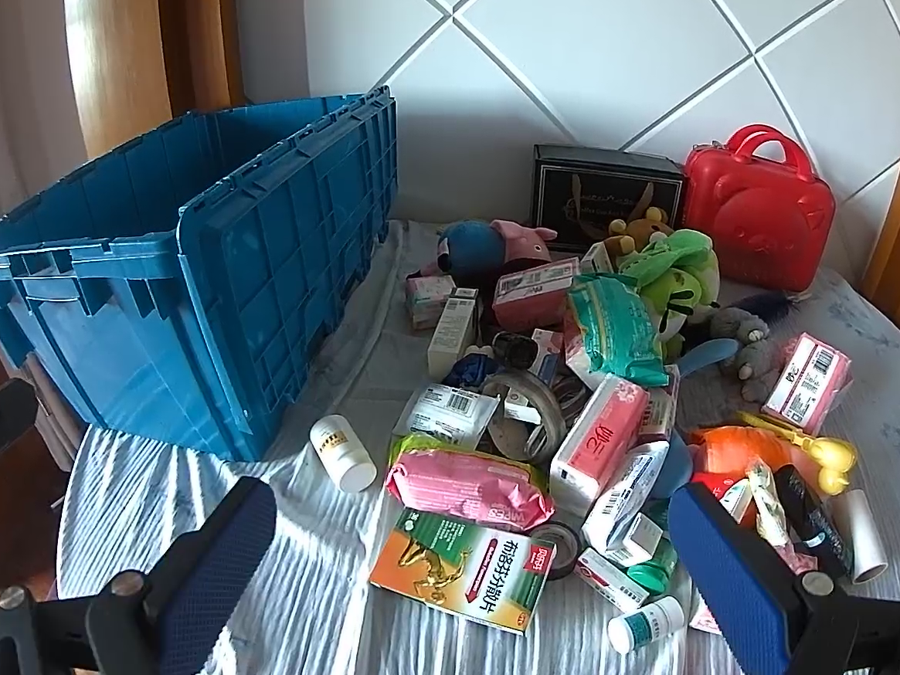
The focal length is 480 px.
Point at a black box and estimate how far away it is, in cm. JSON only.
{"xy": [605, 195], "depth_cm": 79.7}
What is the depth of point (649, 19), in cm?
68.8
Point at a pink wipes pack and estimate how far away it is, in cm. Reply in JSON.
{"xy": [470, 481], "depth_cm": 39.1}
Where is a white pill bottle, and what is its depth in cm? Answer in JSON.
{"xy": [344, 454], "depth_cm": 45.1}
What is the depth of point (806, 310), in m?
0.74
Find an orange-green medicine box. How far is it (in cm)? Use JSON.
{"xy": [462, 570], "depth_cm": 37.1}
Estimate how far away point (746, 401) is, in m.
0.56
